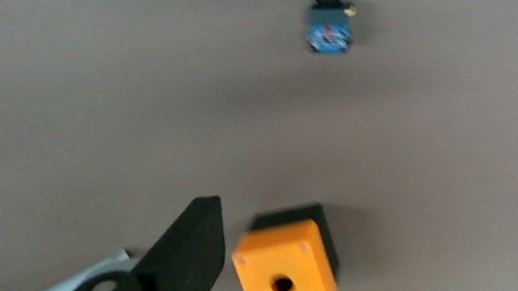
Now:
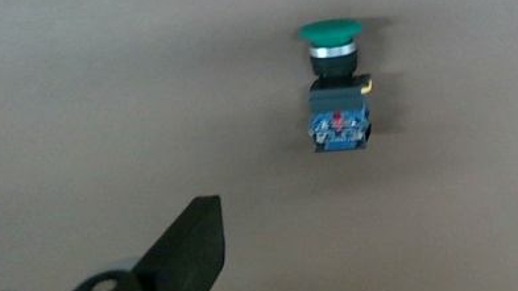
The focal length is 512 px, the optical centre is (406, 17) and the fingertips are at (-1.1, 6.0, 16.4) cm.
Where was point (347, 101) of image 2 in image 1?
[335, 19]
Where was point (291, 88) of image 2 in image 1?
[294, 8]
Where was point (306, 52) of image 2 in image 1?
out of view
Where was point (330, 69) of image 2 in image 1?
out of view
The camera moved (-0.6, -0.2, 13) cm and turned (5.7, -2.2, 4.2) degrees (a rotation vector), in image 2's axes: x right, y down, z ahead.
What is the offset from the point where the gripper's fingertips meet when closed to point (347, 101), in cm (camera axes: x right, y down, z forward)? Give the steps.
Match in image 1: (335, 19)
Lens distortion: small
Without the rotation = (335, 19) rotated by (-5.7, 2.2, -4.2) degrees = (357, 74)
Disparity in y = 74 - 101 = -27 px
Pixels from centre = 74 - 17 = 57 px
Depth = (focal length * move down - pixels from centre * move ahead) / disparity = (512 * (-0.2) - 57 * 13) / (-27) = (-102.4 - 741) / (-27) = -843.4 / (-27) = 31.2 cm
Right of the camera = (x - centre x) * depth / focal length = (347 - 406) * 31.2 / 512 = -3.6 cm
Down from the camera = (y - centre y) * depth / focal length = (101 - 17) * 31.2 / 512 = 5.1 cm
Offset = (right, down, depth) - fingertips = (-3.6, 5.1, 31.2) - (-1.1, 6.0, 16.4) = (-2.5, -0.9, 14.8) cm
Between the fingers? no
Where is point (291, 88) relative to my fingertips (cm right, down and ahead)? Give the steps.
Match in image 1: (294, 8)
Lens distortion: small
Without the rotation = (294, 8) rotated by (-5.7, 2.2, -4.2) degrees = (316, 66)
Disparity in x = 316 - 291 = 25 px
Pixels from centre = 316 - 406 = -90 px
Depth = (focal length * move right - pixels from centre * move ahead) / disparity = (512 * (-0.6) - (-90) * 13) / 25 = (-307.2 - (-1170)) / 25 = 862.8 / 25 = 34.5 cm
Right of the camera = (x - centre x) * depth / focal length = (291 - 406) * 34.5 / 512 = -7.7 cm
Down from the camera = (y - centre y) * depth / focal length = (88 - 17) * 34.5 / 512 = 4.8 cm
Offset = (right, down, depth) - fingertips = (-7.7, 4.8, 34.5) - (-1.1, 6.0, 16.4) = (-6.6, -1.2, 18.1) cm
Between the fingers? no
